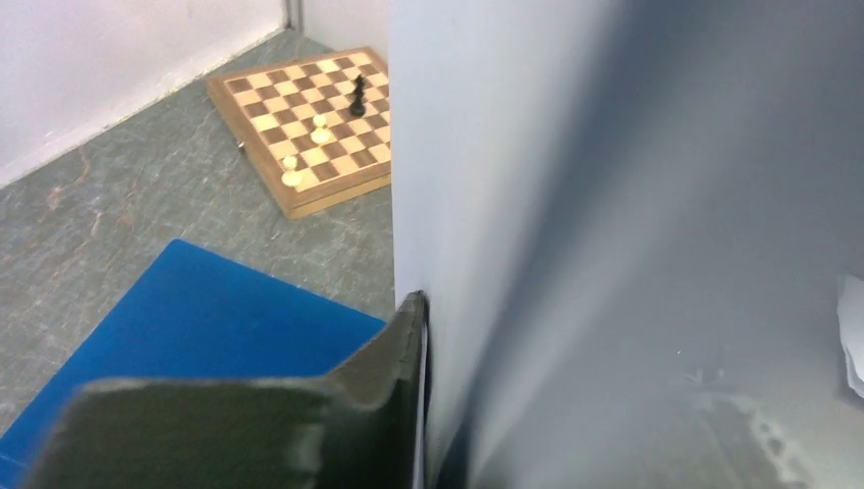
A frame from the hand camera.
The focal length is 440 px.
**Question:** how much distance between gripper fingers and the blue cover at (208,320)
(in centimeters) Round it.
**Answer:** About 41 centimeters.

